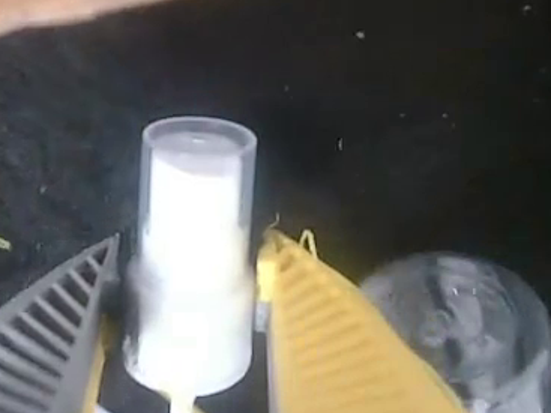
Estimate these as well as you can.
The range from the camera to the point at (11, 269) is 15 cm.
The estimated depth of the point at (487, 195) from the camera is 15 cm.
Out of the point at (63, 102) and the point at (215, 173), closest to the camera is the point at (215, 173).
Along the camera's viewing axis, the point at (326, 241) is 15 cm out.
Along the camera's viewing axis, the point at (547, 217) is 15 cm out.
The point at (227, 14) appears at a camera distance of 12 cm.
